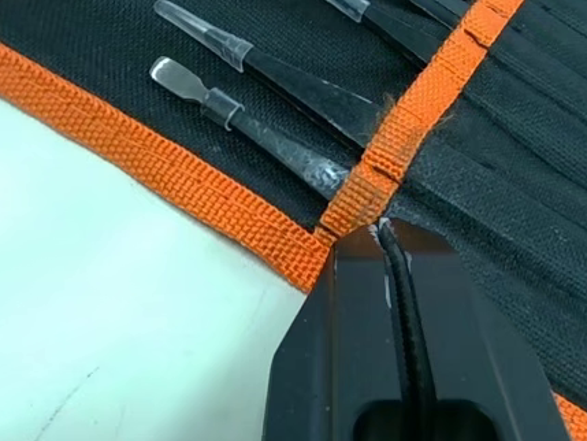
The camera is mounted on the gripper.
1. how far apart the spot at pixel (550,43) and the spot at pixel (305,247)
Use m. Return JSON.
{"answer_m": 0.091}
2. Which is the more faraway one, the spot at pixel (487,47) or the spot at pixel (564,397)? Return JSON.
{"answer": "spot at pixel (487,47)"}
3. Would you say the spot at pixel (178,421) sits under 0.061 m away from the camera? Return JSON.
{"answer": false}
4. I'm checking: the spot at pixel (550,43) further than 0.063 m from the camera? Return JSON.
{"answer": true}
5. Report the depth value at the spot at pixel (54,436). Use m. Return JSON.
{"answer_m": 0.090}
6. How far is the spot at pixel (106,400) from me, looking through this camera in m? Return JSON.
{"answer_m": 0.094}
